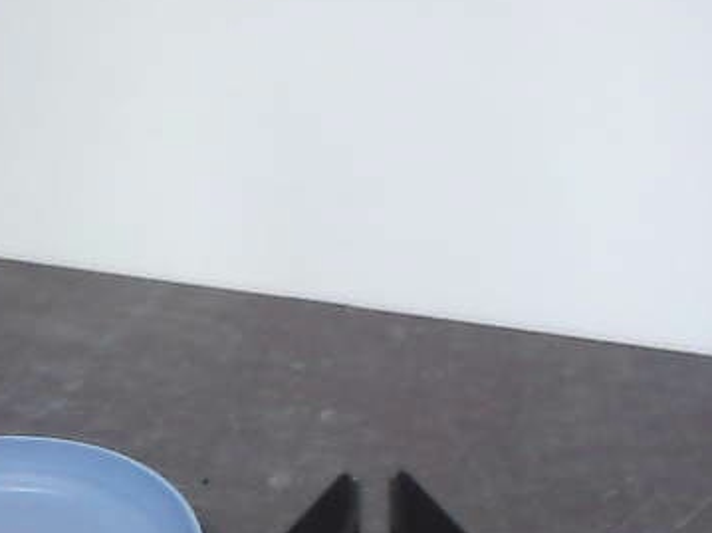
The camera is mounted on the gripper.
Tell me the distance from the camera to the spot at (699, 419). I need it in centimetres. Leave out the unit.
64.9
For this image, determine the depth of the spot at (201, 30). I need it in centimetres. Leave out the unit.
71.2
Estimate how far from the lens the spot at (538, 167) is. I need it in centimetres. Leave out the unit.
72.5
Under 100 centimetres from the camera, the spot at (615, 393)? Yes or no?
Yes
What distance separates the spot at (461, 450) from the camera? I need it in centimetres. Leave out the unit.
56.5
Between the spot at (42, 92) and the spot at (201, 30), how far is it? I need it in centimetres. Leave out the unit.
14.2
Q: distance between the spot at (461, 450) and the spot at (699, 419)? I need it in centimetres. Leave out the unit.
20.1
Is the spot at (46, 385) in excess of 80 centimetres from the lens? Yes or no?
No
